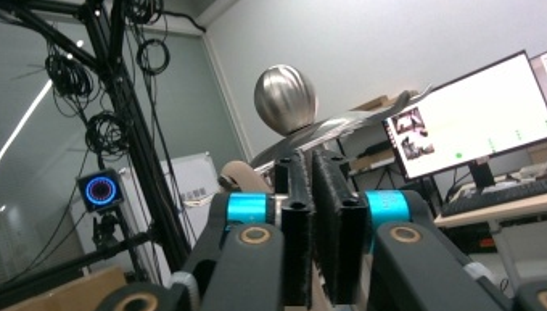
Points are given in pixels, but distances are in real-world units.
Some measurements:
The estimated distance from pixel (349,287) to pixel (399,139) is 1.64 m.
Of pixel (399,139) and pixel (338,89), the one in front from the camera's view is pixel (399,139).
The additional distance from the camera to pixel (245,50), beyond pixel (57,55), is 2.33 m.
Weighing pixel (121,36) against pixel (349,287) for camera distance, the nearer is pixel (349,287).
